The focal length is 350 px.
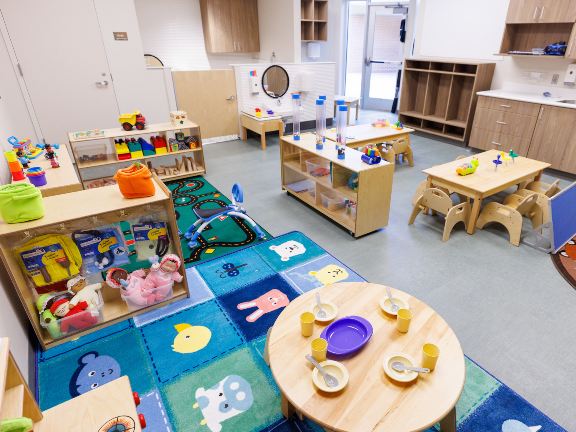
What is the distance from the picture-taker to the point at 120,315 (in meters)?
2.44

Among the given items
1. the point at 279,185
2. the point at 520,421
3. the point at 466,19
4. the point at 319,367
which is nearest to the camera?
the point at 319,367

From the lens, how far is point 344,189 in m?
3.32

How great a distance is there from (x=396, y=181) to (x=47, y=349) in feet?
12.8

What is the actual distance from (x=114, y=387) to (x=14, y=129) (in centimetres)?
487

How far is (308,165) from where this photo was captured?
148 inches

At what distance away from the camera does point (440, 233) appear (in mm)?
3375

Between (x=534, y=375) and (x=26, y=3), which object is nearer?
(x=534, y=375)

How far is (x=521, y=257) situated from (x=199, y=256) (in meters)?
2.79

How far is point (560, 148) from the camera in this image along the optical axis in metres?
4.33

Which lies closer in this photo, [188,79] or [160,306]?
[160,306]

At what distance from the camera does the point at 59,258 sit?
7.32ft

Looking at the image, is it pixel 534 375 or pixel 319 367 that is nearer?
pixel 319 367

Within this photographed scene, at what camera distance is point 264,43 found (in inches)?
304

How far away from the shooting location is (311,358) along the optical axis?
1418 millimetres

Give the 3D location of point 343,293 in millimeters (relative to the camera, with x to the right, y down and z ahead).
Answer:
(290, 406, 1833)

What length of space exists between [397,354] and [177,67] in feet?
26.0

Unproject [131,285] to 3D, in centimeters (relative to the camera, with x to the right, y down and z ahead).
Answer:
(-105, 47, 244)

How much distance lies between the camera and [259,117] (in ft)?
19.0

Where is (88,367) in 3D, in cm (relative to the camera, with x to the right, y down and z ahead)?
(-115, 87, 210)

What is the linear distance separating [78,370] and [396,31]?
27.4 ft

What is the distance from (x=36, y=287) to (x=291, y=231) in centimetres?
200

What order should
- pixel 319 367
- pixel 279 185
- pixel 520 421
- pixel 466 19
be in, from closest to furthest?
1. pixel 319 367
2. pixel 520 421
3. pixel 279 185
4. pixel 466 19
